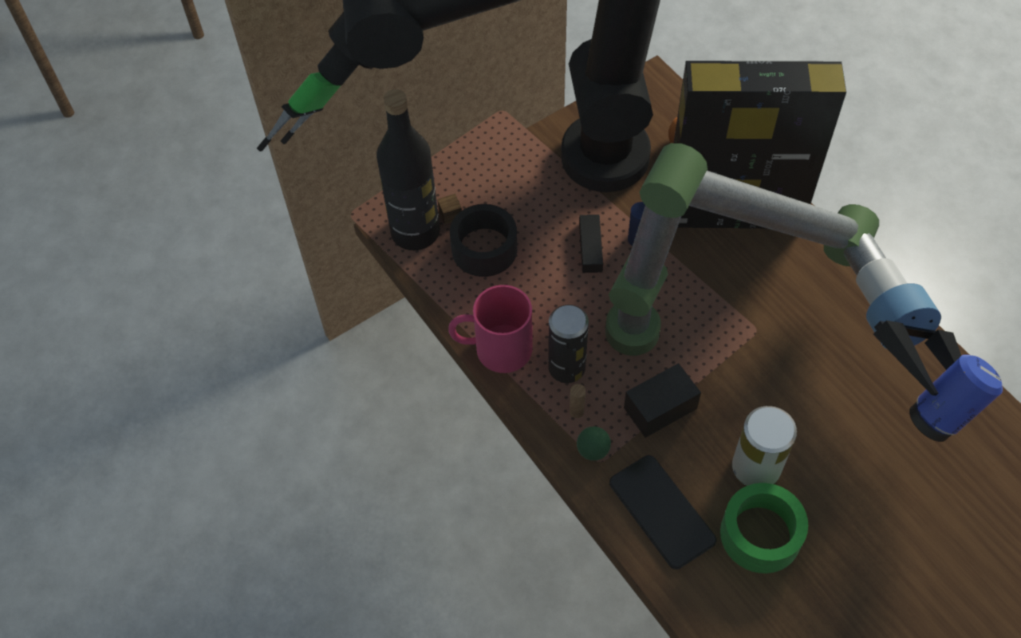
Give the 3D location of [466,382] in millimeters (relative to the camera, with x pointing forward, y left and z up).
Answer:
(2534, 93, -133)

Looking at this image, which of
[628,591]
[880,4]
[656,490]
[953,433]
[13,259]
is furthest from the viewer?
[880,4]

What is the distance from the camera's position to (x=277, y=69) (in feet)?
6.270

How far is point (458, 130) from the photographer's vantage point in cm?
231.6

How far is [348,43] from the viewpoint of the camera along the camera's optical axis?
1651 mm

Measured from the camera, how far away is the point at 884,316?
1.565 metres

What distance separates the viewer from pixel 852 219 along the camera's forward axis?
1.660m

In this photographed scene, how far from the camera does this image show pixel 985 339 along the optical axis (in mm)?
2561

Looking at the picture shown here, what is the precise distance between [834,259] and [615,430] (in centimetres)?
39.1

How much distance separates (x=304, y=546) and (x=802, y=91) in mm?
1329

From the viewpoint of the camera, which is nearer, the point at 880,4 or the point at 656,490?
the point at 656,490

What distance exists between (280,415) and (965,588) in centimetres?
143.5

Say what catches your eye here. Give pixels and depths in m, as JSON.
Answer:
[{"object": "block", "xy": [661, 399], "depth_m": 1.637}]

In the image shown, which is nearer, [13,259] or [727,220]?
[727,220]

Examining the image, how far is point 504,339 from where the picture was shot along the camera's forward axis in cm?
163.8

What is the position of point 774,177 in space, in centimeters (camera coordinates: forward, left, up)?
(173.1, -37.7, 20.3)

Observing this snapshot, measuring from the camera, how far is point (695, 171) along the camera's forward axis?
1.403 metres

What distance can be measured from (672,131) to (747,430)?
56.2 cm
